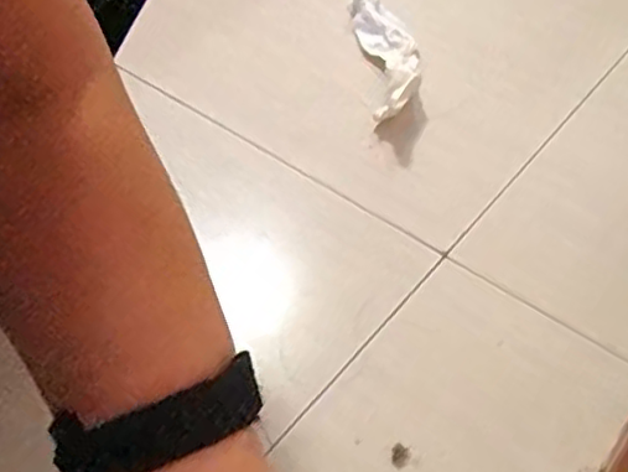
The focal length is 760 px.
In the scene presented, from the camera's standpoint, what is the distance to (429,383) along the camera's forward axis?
551 millimetres

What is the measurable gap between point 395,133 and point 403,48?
121 mm

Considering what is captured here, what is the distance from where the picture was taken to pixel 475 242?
63.4cm

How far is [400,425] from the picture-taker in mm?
529

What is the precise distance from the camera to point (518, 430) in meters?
0.516

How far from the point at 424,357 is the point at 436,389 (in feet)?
0.095

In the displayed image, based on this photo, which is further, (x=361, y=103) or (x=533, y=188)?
(x=361, y=103)

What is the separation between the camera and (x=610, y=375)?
547mm

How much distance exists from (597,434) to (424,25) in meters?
0.512

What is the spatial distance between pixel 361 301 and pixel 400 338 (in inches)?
1.96

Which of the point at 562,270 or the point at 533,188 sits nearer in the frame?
the point at 562,270

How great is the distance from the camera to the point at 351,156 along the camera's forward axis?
28.06 inches

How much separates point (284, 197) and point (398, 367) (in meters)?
0.196

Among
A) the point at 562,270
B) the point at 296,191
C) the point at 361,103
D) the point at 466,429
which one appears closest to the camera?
the point at 466,429

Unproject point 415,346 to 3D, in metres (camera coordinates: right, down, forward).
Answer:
(0.077, 0.084, 0.576)

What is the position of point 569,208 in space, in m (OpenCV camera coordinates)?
(0.228, -0.024, 0.668)

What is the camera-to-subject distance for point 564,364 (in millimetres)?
553

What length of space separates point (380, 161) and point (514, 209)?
0.428ft

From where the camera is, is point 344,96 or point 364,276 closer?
point 364,276

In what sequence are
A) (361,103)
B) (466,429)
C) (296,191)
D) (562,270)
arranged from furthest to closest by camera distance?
(361,103), (296,191), (562,270), (466,429)

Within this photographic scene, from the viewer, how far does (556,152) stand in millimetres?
721

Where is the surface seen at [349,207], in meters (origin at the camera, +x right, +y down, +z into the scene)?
(0.032, -0.025, 0.666)

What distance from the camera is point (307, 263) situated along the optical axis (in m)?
0.643
